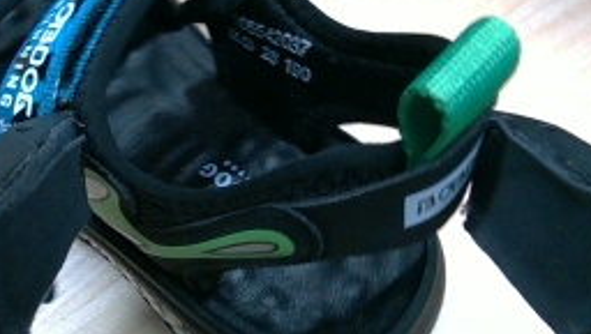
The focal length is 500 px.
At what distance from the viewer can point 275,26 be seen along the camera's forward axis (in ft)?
0.392

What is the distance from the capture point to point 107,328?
0.140 meters

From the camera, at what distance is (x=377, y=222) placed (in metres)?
0.084

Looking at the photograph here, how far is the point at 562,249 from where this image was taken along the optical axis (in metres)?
0.081

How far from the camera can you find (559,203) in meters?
0.080

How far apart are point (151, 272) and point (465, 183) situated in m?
0.072

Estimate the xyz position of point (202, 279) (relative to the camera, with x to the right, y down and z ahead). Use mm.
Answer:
(-22, 26, 116)

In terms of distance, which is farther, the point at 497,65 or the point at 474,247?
the point at 474,247

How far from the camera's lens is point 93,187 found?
91mm

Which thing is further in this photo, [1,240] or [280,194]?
[280,194]

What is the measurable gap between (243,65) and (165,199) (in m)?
0.053

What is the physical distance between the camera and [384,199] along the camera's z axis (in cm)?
8.2

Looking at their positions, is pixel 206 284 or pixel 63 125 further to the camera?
pixel 206 284

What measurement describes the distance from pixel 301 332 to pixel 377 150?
0.055 m

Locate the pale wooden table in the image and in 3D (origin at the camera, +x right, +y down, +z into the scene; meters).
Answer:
(562, 84), at (0.098, -0.031, 0.195)

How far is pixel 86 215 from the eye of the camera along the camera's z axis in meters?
0.092

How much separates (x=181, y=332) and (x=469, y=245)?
0.307ft

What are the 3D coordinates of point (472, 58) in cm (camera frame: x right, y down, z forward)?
(2.7, -1.7, 8.0)
